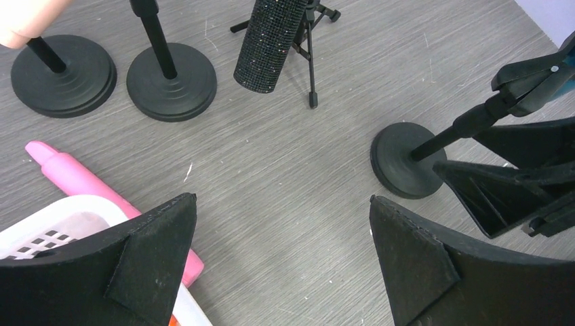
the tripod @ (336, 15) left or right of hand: Right.
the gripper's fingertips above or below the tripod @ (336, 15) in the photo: Below.
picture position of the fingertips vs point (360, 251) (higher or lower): Higher.
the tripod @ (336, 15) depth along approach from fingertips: 38.6 cm.
